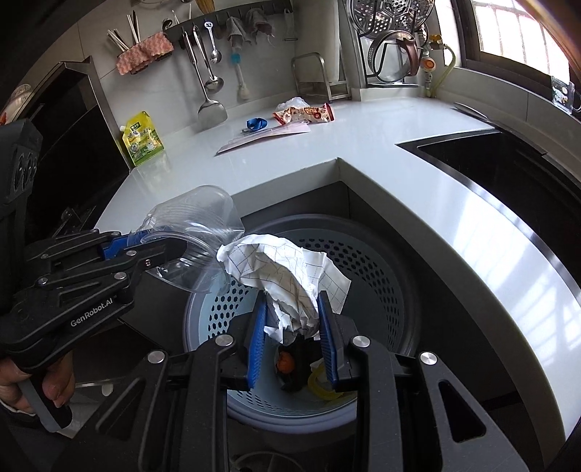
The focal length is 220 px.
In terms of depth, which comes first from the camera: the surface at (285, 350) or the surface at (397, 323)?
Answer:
the surface at (397, 323)
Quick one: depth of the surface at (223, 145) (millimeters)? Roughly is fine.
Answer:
439 mm
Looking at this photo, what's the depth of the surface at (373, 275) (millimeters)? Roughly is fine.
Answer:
295 mm
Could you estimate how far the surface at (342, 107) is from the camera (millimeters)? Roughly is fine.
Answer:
495 mm
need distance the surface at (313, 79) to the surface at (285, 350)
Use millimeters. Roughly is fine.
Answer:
756 mm
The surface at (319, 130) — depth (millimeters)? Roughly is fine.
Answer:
375 mm
